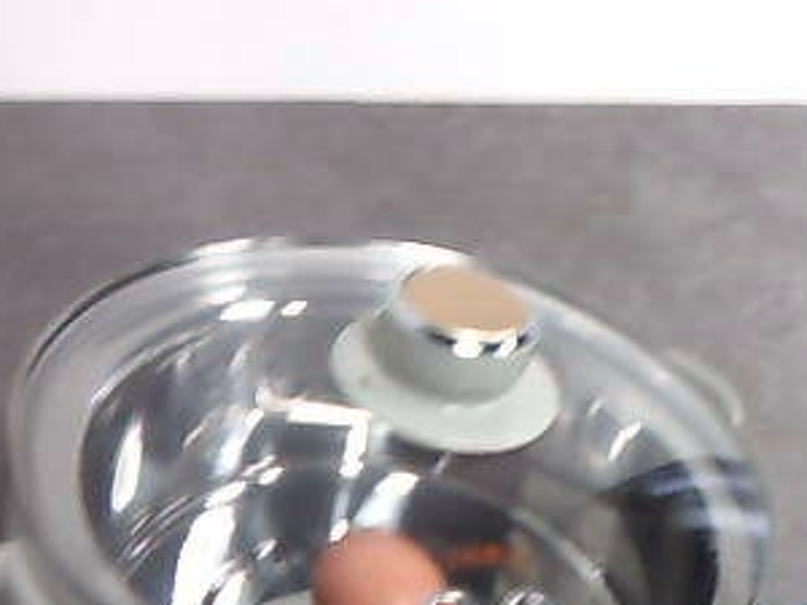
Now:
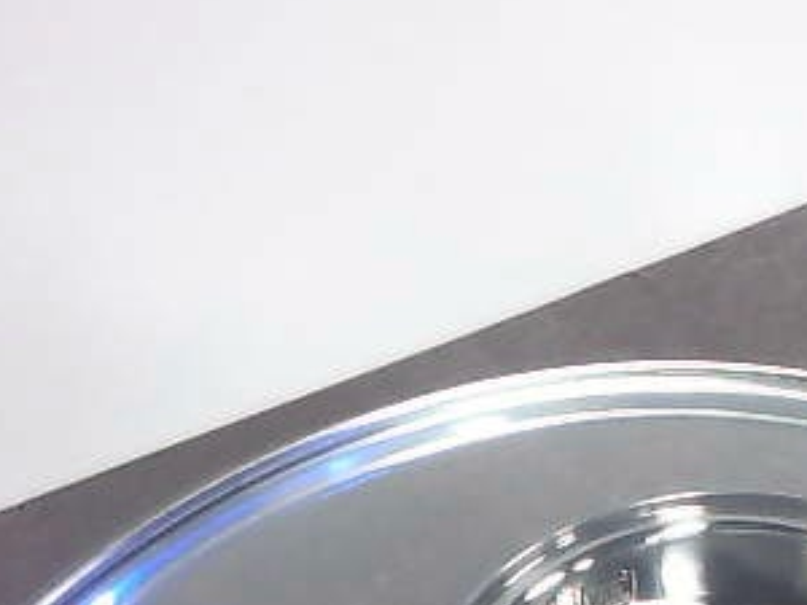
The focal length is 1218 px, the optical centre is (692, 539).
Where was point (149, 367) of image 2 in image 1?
out of view
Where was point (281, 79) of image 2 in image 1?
out of view
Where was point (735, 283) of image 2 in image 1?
[471, 149]
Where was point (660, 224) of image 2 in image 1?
[400, 61]
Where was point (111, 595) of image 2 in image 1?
out of view
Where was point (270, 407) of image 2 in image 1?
out of view
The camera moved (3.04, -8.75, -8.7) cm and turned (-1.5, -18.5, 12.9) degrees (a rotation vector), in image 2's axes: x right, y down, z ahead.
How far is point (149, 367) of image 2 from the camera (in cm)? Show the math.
Same point in image 1: out of view, so can't triangulate
Estimated depth ≈ 82.7 cm
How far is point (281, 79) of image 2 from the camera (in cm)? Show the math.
Same point in image 1: out of view, so can't triangulate
Estimated depth ≈ 77.0 cm
